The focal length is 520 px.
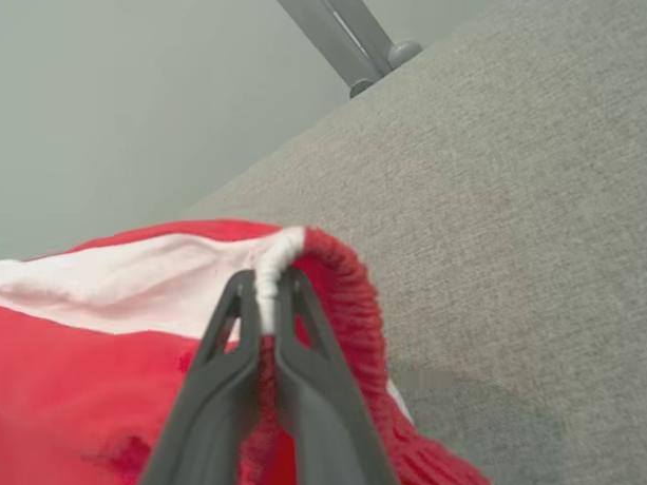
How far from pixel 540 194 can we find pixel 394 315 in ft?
0.214

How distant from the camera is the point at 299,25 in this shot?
0.579m

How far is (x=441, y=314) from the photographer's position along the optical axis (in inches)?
7.21

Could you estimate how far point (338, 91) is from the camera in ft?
2.086

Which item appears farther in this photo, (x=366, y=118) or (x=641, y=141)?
(x=366, y=118)

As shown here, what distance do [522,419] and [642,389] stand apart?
29 mm

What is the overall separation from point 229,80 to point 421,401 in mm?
538

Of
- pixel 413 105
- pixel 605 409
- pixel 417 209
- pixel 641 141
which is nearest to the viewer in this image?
pixel 605 409

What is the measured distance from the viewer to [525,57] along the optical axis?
24.4 centimetres

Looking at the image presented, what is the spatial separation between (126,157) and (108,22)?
193mm

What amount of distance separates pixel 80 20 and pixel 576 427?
2.062 feet

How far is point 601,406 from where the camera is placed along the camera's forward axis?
0.139m

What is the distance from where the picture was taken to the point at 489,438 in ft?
0.493

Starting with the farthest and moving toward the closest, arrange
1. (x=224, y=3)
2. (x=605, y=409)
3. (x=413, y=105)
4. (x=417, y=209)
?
(x=224, y=3) > (x=413, y=105) > (x=417, y=209) > (x=605, y=409)

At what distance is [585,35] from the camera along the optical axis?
228mm

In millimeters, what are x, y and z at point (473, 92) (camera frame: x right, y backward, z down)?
(68, -251, -69)

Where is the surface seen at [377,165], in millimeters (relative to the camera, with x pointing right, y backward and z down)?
(26, -263, -38)

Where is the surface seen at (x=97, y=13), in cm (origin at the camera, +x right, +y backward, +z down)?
(-25.6, -56.2, -26.3)

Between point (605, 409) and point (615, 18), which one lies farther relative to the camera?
point (615, 18)

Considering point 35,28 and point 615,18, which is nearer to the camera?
point 615,18

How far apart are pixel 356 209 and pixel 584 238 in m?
0.104

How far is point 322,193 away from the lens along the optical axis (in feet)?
0.915

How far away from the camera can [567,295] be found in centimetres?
16.2
